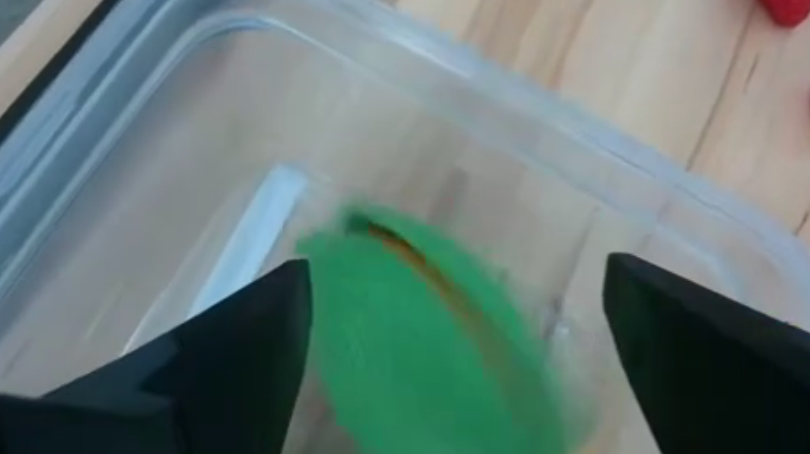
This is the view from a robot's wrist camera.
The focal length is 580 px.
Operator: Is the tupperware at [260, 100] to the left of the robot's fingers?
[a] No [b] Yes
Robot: [b]
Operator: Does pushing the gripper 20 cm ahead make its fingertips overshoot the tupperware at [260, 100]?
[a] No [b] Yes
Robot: [b]
